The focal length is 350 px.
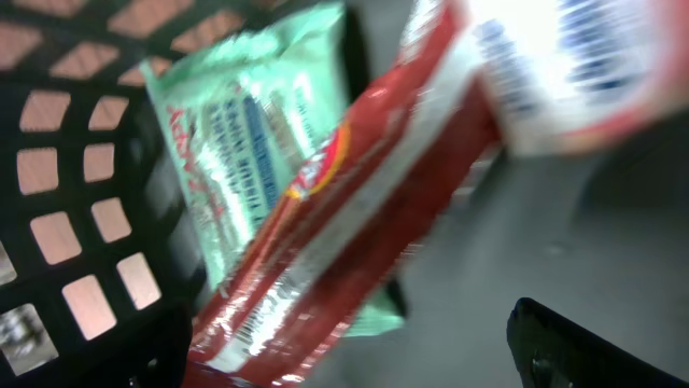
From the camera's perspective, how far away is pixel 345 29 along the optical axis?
0.405ft

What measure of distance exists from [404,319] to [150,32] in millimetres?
146

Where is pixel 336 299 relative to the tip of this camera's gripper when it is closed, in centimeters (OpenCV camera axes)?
(-0.3, 0.0, 1.8)

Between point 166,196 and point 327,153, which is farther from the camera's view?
point 166,196

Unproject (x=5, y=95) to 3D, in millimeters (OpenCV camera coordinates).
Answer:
(-111, -32, 113)

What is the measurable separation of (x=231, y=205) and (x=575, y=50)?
0.369ft

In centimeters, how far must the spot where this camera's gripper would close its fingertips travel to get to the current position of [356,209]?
3.2

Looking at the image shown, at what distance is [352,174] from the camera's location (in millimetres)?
109

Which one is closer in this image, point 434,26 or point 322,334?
point 434,26

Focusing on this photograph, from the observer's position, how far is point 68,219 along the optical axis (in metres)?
0.15

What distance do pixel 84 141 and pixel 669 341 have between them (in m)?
0.24

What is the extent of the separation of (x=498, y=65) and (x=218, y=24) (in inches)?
3.58

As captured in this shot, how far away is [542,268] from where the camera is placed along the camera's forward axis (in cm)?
13.0

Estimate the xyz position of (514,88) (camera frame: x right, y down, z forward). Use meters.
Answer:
(0.040, -0.025, 0.083)

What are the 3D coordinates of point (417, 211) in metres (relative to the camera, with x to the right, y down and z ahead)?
(0.021, 0.005, 0.104)

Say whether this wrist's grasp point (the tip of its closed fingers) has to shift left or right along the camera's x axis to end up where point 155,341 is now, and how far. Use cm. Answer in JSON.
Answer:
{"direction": "left", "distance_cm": 4.5}

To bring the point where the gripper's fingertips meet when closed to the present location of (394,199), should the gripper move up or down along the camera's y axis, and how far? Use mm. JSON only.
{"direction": "up", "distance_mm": 32}

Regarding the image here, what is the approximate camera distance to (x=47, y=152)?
137 millimetres

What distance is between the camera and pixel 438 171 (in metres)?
0.10

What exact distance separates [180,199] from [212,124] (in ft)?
0.23

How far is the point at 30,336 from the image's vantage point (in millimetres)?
130

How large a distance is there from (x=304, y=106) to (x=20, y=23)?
3.03 inches

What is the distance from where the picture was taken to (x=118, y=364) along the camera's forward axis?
7.0cm

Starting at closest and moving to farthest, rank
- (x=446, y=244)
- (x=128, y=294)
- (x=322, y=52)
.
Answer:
(x=322, y=52), (x=446, y=244), (x=128, y=294)

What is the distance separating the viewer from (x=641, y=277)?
12.0 cm

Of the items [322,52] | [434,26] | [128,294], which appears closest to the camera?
[434,26]

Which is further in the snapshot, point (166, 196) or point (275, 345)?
point (166, 196)
